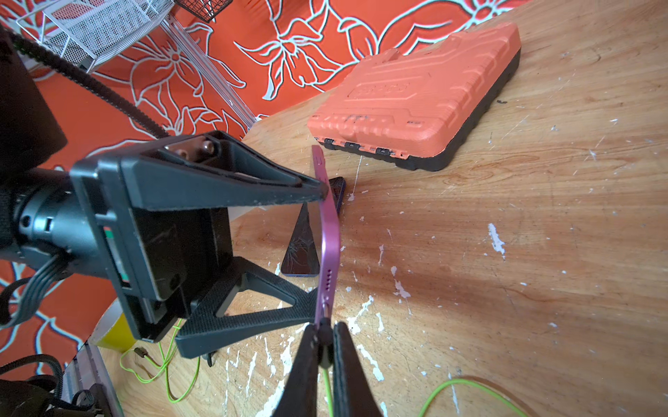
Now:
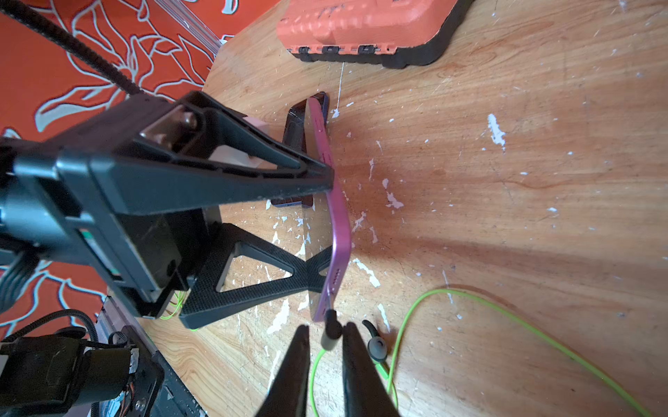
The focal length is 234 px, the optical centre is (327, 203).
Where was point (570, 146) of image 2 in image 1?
[563, 265]
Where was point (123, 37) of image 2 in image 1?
[177, 106]
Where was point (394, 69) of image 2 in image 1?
[406, 169]
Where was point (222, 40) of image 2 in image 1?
[258, 117]
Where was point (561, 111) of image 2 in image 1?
[552, 232]
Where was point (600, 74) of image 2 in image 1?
[582, 207]
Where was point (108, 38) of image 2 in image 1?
[165, 106]
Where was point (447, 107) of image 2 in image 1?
[452, 210]
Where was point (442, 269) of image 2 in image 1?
[448, 372]
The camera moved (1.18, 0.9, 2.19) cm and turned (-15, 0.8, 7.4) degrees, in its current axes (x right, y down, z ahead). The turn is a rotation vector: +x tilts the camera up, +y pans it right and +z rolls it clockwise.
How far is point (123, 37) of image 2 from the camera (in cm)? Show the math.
Match in image 1: (177, 106)
Lens distortion: small, but non-square pixels can throw off triangulation
Depth ≈ 58.9 cm
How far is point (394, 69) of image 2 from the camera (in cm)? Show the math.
Match in image 1: (406, 169)
Lens distortion: small, but non-square pixels can throw off triangulation
Depth ≈ 26.0 cm
